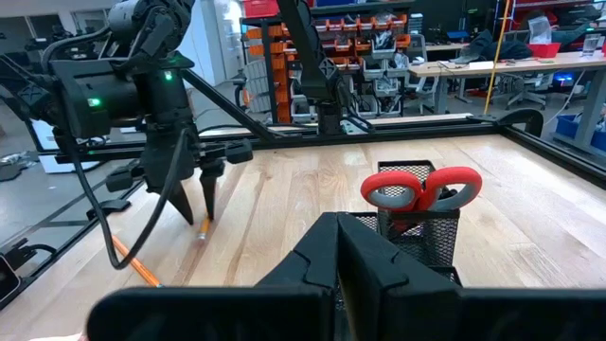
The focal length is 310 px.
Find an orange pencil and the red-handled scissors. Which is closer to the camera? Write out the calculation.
Orange pencil: at (139, 268), depth ≈ 34.4 cm
Red-handled scissors: at (418, 199), depth ≈ 21.4 cm
Depths: 21.4 < 34.4
Closer to the camera: red-handled scissors
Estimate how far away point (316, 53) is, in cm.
58.2
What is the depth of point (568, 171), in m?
0.478
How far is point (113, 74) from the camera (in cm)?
32.1
